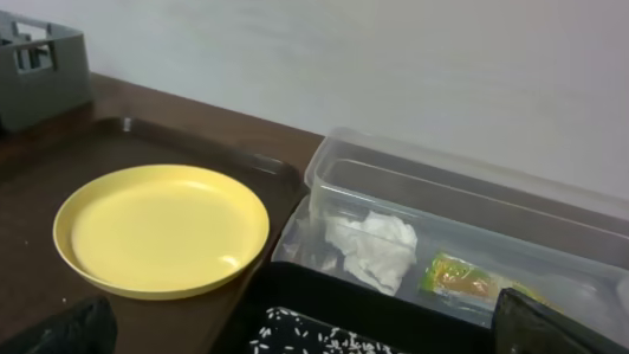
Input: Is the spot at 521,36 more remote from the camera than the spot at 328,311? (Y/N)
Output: Y
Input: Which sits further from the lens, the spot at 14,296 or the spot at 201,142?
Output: the spot at 201,142
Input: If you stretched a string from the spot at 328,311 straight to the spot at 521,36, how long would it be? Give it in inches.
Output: roughly 17.4 in
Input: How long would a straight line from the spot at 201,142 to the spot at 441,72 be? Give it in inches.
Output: roughly 13.7 in
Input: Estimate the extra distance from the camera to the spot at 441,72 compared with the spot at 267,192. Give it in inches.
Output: roughly 4.1 in
